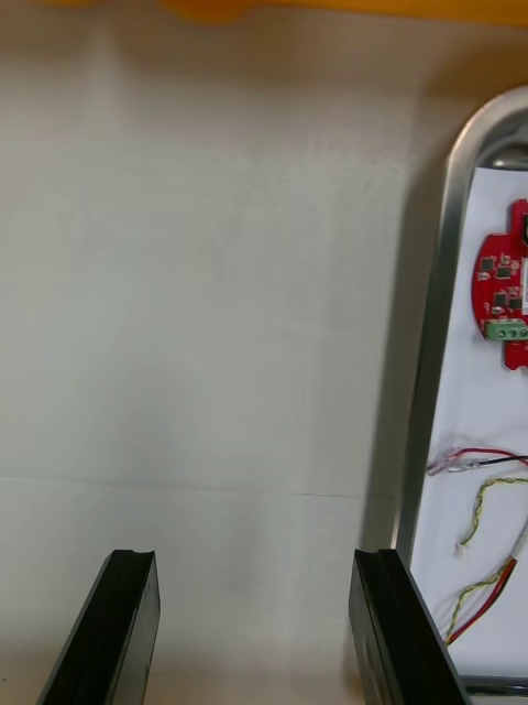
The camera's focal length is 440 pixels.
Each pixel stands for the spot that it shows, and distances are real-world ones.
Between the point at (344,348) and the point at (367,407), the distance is 3.5 centimeters.
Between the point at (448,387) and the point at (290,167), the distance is 13.9 centimeters.
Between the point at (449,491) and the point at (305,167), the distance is 19.2 centimeters.
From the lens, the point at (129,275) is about 21.5 centimeters away.
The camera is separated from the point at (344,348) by 22.5 centimeters.
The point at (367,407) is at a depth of 23.3 centimeters.
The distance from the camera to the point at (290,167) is 20.6 centimeters.
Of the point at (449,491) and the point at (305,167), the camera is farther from the point at (449,491).
